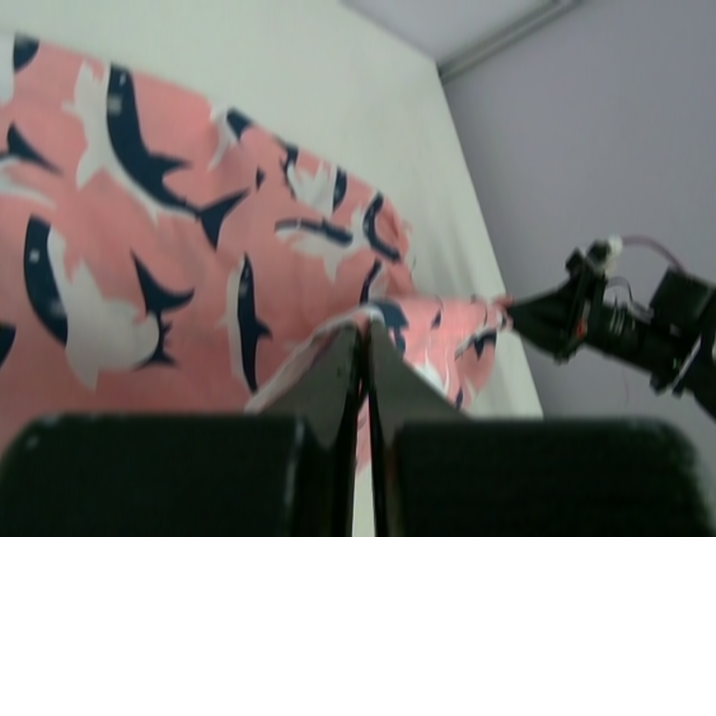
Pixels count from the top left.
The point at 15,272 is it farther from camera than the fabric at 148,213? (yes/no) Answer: no
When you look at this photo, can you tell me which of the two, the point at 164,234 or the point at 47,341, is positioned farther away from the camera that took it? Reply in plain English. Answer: the point at 164,234
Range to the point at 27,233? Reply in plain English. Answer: I'd say 0.280 metres.
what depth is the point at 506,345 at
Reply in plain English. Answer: Somewhere near 0.821 metres.
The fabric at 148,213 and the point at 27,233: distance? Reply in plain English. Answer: ~0.076 metres
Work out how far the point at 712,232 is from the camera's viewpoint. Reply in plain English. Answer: The point at 712,232 sits about 0.752 metres away.
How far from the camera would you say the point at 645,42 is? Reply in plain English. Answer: It's 0.804 metres away.
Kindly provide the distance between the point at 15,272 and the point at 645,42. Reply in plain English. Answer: That's roughly 0.948 metres.
